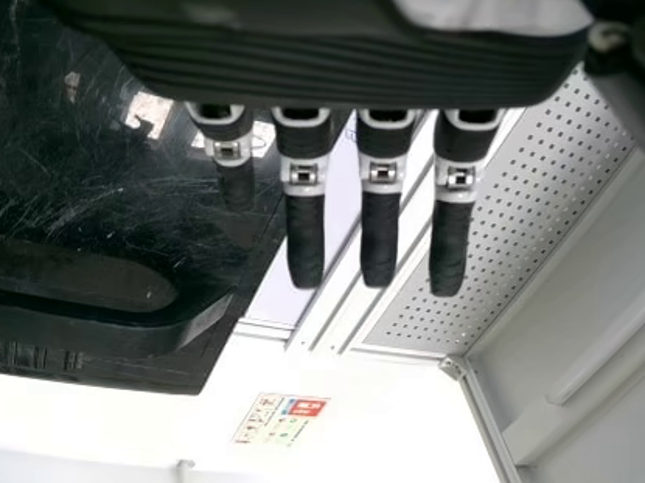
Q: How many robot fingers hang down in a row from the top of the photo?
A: There are four fingers in the row.
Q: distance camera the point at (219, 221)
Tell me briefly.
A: Close to 10.7 inches.
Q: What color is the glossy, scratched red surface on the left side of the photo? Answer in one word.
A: Black
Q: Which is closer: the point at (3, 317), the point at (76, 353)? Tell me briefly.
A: The point at (3, 317), I think.
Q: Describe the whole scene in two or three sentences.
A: A dark robotic hand reaches in from the top, its fingers pointing down the image. On the left is a scratched, glossy black surface with a raised curved edge, and on the right is a pale panel dotted with small holes. Below the hand is a bright white surface with a small printed label on it.
